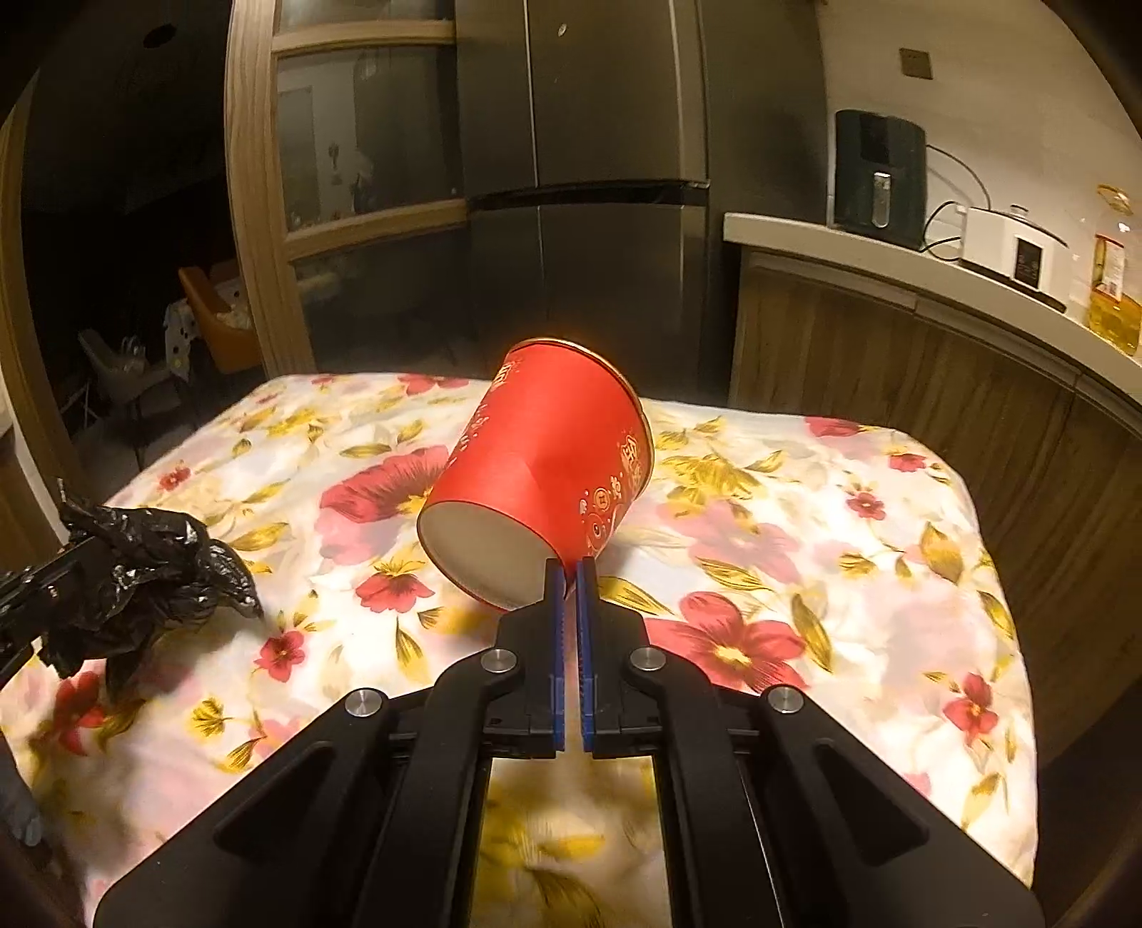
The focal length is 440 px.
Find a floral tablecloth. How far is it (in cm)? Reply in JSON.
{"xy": [821, 500], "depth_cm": 26.6}
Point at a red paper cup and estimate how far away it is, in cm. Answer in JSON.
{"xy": [543, 465], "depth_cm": 12.9}
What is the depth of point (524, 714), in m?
0.069
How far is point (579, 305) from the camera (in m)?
0.851
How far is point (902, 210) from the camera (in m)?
0.588
